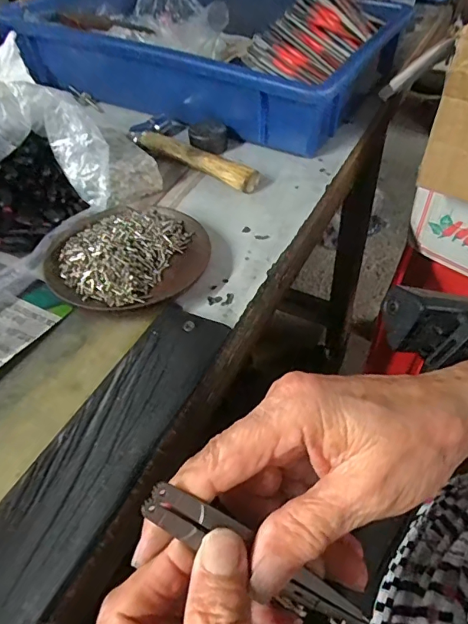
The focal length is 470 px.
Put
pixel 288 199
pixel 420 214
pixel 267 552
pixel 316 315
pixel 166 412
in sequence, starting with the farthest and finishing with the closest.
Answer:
1. pixel 316 315
2. pixel 420 214
3. pixel 288 199
4. pixel 166 412
5. pixel 267 552

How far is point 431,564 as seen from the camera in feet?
0.862

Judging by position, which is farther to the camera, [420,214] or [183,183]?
[420,214]

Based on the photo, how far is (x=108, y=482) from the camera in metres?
0.239

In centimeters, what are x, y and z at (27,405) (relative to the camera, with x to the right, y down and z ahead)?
(-11.9, 5.4, 28.4)

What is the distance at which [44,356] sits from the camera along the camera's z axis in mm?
306

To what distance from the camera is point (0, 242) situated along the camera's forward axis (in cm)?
37.7

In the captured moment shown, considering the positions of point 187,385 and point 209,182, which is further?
point 209,182

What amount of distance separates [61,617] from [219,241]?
259mm

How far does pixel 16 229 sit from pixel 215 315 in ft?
0.604

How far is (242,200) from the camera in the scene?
41.4cm

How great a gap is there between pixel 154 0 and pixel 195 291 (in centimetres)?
57.3

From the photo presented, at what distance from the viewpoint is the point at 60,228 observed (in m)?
0.362

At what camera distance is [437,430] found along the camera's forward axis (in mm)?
174

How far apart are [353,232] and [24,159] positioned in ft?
1.771

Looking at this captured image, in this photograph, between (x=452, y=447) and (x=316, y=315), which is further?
(x=316, y=315)

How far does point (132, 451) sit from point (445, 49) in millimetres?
421

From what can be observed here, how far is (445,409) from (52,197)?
0.346 metres

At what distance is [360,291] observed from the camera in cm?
124.2

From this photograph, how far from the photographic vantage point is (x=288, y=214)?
0.398 metres

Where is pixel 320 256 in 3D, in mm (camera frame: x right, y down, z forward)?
(251, -160, 1332)

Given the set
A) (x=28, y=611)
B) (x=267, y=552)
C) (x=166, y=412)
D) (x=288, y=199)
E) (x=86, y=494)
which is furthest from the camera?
(x=288, y=199)

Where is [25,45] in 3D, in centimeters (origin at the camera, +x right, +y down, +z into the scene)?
(-23.1, -29.8, 54.3)
